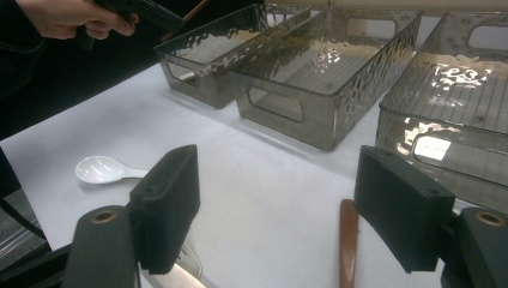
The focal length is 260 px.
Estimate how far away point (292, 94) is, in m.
0.274
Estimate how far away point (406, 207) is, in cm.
7.3
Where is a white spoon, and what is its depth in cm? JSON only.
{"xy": [102, 168], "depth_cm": 32.7}
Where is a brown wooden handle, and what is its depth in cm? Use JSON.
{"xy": [348, 239], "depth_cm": 21.1}
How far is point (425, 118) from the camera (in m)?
0.200
